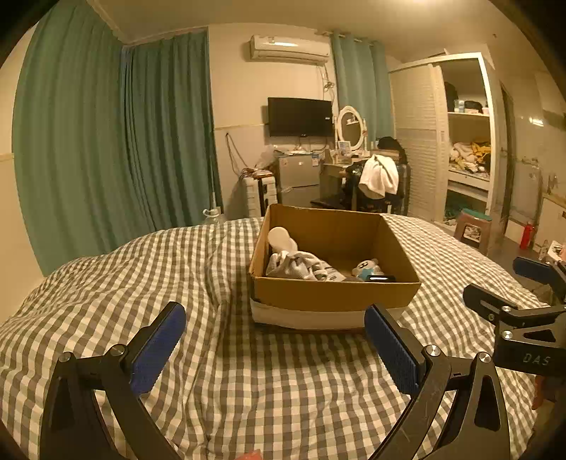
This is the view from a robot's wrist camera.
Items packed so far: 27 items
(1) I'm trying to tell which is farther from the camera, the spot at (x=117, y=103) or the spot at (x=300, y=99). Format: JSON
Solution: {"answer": "spot at (x=300, y=99)"}
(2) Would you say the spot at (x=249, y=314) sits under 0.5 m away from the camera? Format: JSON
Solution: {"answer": true}
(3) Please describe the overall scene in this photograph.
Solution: The photograph shows a bedroom in which a brown box holding a few items rests on a bed with a checked cover, with dark gripper fingers in the foreground. Behind the bed are green curtains, a dark wall-mounted screen, an air conditioner and an oval mirror. A white wardrobe with shelves stands towards the right.
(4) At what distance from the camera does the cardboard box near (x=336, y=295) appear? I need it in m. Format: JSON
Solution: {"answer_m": 0.236}
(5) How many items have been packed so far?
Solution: 27 items
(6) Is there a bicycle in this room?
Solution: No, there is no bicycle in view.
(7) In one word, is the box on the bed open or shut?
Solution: Open
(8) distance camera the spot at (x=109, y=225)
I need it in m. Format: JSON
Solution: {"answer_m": 1.316}
